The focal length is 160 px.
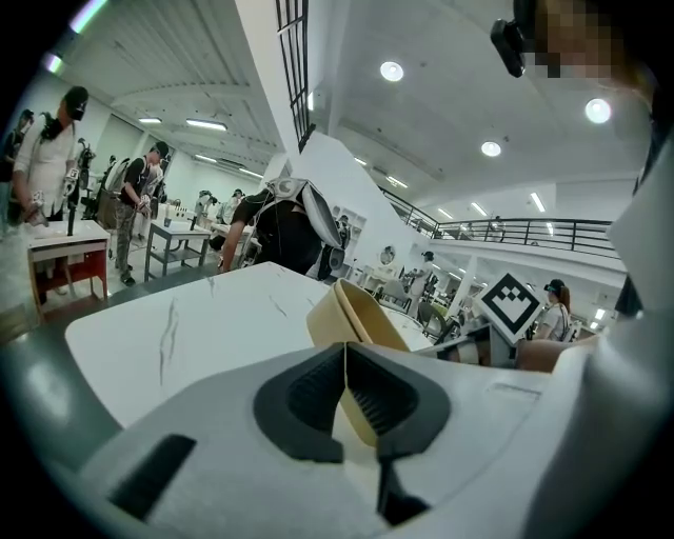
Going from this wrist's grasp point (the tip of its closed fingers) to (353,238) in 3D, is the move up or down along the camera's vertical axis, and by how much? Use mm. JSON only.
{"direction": "up", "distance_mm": 818}

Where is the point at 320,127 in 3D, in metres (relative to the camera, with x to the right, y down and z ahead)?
(-0.774, -5.541, 5.060)

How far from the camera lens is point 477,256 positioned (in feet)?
12.966

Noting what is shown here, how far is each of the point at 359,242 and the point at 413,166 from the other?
5.231 m

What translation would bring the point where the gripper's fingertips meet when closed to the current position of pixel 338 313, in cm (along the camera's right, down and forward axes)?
(-1.0, -0.5, 5.4)

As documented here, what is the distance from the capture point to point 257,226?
0.997 meters

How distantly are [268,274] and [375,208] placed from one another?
4.144 metres

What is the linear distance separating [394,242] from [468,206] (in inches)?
225.39

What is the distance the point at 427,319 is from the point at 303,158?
465.0 cm

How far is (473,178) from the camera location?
4713 millimetres

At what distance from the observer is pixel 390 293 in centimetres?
238.3

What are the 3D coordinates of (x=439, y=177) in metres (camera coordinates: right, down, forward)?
(4.423, -4.038, 5.846)

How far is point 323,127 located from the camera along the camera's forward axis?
197.56 inches

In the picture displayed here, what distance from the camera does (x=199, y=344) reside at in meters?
0.156

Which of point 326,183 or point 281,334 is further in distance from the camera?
point 326,183

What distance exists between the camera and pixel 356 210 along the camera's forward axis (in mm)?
4023

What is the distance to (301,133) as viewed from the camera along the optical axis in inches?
135.52

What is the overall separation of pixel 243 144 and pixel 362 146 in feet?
17.879

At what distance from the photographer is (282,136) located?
234.4 centimetres

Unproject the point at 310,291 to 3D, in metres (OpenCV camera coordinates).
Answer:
(-0.106, 0.082, 0.551)

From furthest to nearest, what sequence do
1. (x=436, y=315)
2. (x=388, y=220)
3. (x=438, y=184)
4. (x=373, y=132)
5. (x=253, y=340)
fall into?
(x=438, y=184), (x=373, y=132), (x=388, y=220), (x=436, y=315), (x=253, y=340)

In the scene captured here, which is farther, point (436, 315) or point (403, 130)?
point (403, 130)

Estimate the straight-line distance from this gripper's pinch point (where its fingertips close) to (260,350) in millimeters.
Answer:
173

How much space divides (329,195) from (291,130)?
1777 mm

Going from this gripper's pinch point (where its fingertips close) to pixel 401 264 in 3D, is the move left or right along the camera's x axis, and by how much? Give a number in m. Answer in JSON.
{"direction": "right", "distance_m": 1.888}

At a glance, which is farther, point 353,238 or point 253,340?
point 353,238

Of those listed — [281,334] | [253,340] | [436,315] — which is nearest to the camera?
[253,340]
